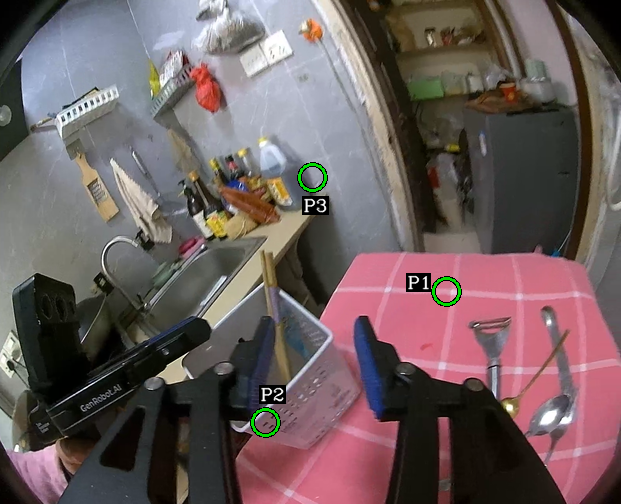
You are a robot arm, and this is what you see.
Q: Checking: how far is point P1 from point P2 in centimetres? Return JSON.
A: {"answer_cm": 28.3}
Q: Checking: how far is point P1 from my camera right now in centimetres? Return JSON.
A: {"answer_cm": 30.0}
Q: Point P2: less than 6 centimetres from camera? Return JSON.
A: {"answer": false}
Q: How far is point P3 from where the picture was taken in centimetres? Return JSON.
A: {"answer_cm": 76.3}
